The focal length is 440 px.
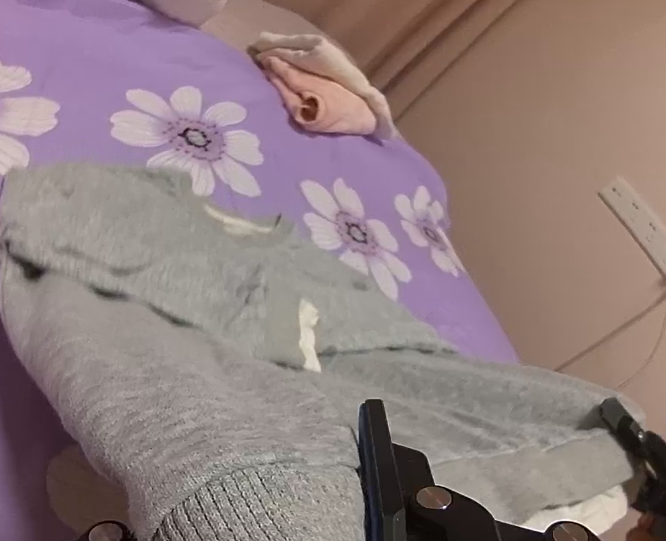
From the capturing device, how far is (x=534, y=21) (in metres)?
1.438

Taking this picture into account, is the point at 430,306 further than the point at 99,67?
Yes

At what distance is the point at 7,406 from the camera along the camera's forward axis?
7.68 inches

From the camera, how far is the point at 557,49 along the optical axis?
52.93 inches

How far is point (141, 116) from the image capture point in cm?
50.9

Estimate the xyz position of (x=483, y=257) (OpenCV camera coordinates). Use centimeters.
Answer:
(48.5, -4.4, 137.7)

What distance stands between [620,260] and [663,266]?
133 mm

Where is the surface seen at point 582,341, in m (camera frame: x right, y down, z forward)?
(0.691, 0.188, 1.082)

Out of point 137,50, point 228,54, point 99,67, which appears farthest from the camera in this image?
point 228,54

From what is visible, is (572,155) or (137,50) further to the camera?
(572,155)

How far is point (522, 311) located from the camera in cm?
123.4

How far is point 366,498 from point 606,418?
0.264 meters

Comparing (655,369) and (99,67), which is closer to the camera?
(99,67)

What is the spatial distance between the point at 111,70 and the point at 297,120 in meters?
0.334

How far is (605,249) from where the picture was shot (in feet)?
3.596

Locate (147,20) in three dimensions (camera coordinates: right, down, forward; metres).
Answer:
(-0.290, -0.397, 0.574)

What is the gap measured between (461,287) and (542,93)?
95.4 centimetres

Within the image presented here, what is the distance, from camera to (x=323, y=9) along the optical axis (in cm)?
139.7

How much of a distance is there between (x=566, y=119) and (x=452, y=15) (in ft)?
2.091

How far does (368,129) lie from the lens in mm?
886

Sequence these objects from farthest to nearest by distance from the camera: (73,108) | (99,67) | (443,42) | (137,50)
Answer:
(443,42) → (137,50) → (99,67) → (73,108)

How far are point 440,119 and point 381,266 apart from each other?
1.209m

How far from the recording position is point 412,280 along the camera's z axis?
28.98 inches
